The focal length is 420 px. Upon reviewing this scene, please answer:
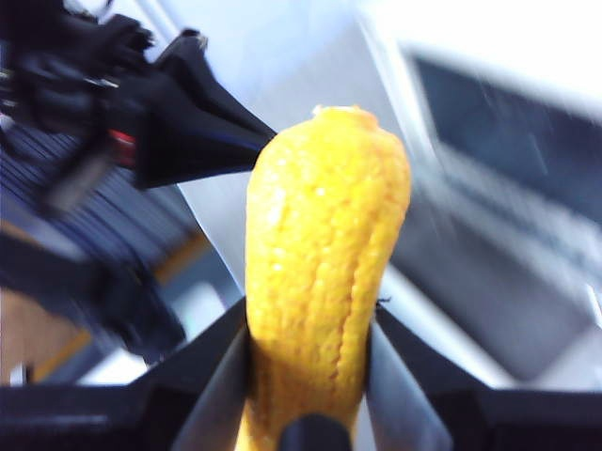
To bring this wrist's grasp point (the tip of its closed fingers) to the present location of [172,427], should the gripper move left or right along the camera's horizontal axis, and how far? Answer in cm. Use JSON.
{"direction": "left", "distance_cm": 2.1}

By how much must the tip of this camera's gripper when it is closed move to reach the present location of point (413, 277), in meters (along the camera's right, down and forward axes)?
(0.115, 0.033, 0.332)

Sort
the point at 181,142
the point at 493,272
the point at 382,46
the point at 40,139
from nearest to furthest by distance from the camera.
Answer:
the point at 181,142
the point at 40,139
the point at 382,46
the point at 493,272

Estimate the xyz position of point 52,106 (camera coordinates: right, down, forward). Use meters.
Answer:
(-0.135, -0.062, 0.224)

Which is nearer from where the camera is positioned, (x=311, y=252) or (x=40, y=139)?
(x=311, y=252)

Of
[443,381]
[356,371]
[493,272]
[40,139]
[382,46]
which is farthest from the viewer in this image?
[493,272]

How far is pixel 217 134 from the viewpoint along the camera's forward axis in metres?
0.222

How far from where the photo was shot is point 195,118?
0.219 m

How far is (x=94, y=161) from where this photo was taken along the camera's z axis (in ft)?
0.810

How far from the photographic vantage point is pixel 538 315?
1.282 feet

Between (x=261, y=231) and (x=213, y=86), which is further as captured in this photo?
(x=213, y=86)

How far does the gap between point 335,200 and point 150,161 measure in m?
0.161

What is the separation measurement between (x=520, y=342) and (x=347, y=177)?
0.366m

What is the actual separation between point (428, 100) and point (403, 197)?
1.185 ft

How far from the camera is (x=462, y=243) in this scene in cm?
46.5

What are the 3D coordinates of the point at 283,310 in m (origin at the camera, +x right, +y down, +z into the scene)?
(-0.006, 0.020, 0.096)

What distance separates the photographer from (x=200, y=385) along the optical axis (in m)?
0.079

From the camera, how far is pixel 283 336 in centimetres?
9.8

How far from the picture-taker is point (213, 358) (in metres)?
0.090

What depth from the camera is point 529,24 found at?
0.294 meters

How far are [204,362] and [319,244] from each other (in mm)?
34

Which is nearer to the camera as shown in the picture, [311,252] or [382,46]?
[311,252]

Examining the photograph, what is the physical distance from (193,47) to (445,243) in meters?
0.342

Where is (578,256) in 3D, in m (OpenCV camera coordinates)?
(0.233, 0.028, 0.368)

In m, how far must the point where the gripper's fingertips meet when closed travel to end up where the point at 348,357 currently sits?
0.035

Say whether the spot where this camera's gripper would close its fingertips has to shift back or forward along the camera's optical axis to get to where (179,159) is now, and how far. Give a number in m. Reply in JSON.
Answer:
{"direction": "forward", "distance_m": 0.090}

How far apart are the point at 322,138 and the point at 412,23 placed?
0.320 metres
